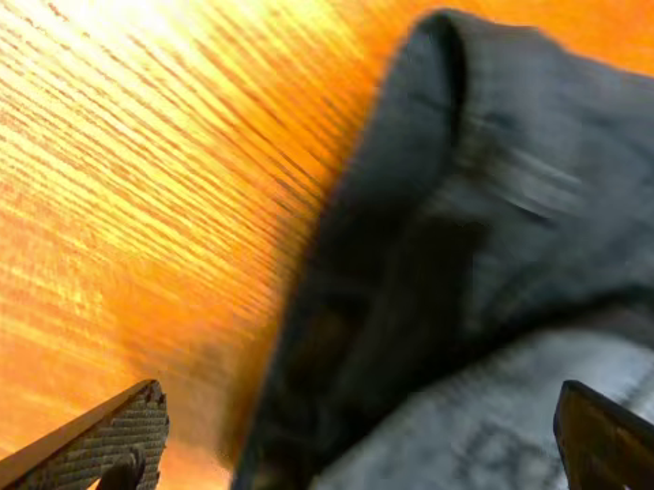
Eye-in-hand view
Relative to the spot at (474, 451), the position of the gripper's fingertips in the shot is higher.
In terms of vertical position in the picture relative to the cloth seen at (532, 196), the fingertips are further down.
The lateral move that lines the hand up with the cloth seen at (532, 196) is 48 mm right.
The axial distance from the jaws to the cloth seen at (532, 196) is 46 mm.
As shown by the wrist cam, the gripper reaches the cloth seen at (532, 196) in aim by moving up.
